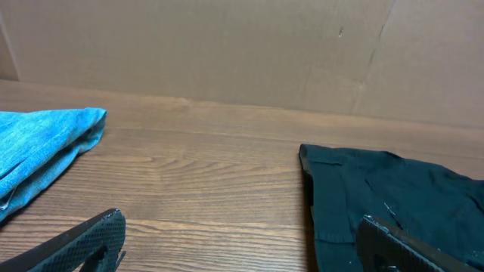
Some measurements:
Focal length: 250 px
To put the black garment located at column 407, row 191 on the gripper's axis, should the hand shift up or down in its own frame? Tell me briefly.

The gripper should go down.

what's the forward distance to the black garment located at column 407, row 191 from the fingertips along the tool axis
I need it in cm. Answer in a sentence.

Only counting the approach direction, the black garment located at column 407, row 191 is forward of the fingertip plane by 20.5 cm.

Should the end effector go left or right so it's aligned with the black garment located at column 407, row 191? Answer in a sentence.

To reach the black garment located at column 407, row 191, the hand has to go right.

